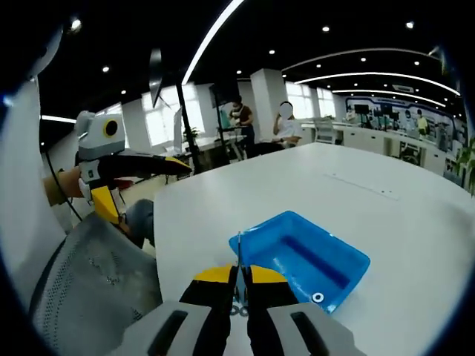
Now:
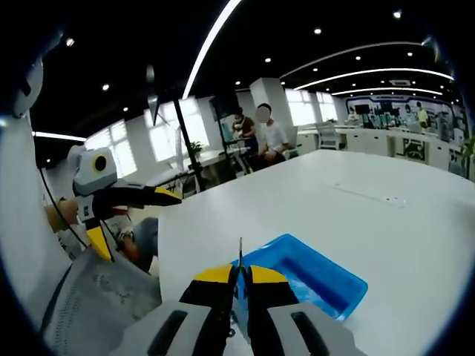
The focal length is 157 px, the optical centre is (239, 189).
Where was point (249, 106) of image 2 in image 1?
[248, 95]
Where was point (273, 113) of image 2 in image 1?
[271, 105]
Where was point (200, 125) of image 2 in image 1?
[197, 111]
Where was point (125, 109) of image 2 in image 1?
[123, 92]
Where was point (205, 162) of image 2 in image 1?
[201, 147]
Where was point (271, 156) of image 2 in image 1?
[269, 144]
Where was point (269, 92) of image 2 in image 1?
[270, 83]
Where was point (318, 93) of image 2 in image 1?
[318, 89]
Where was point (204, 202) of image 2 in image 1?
[201, 183]
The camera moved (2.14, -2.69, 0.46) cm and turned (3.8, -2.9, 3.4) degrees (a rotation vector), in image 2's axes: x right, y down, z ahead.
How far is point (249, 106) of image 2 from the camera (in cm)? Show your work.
Same point in image 1: (248, 95)
Lens distortion: too large to triangulate
Depth ≈ 449.3 cm
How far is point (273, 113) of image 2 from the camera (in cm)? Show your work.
Same point in image 1: (271, 105)
Lens distortion: too large to triangulate
Depth ≈ 353.3 cm
